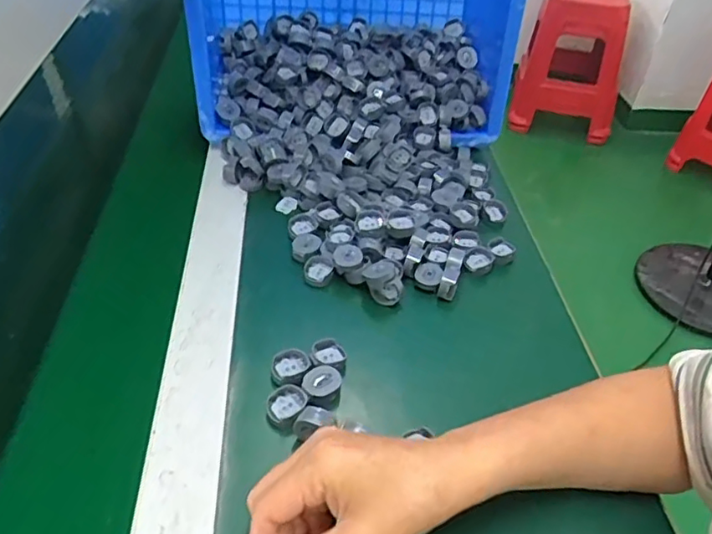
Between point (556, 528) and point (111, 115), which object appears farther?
point (111, 115)

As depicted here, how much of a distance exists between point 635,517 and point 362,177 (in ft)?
1.300

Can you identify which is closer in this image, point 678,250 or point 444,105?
point 444,105

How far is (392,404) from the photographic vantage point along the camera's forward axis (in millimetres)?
448

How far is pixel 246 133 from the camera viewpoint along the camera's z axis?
67.1 cm

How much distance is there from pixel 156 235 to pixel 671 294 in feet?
4.650

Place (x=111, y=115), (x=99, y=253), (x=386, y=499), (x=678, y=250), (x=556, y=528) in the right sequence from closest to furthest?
(x=386, y=499) < (x=556, y=528) < (x=99, y=253) < (x=111, y=115) < (x=678, y=250)

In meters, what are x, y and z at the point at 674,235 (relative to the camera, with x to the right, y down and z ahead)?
(1.101, -0.109, 1.983)

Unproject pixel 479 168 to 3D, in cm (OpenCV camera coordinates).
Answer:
(14.2, -11.3, 67.3)

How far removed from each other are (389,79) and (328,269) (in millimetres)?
290

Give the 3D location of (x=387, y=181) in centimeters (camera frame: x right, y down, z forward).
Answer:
(3.4, -9.0, 62.2)

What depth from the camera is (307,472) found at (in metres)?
0.319

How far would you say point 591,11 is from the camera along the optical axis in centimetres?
187.5

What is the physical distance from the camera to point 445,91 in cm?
69.1

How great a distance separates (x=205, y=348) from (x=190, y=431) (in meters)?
0.074

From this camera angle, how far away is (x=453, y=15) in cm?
76.8

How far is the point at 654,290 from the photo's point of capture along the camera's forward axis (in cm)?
158.2

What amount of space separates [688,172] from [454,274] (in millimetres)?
1777

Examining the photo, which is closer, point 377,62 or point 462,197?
point 462,197

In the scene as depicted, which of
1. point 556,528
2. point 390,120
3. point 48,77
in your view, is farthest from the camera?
point 48,77

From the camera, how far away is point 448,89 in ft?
2.270

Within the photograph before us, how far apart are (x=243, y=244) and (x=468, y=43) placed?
0.388 meters

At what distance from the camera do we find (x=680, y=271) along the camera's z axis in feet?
5.313
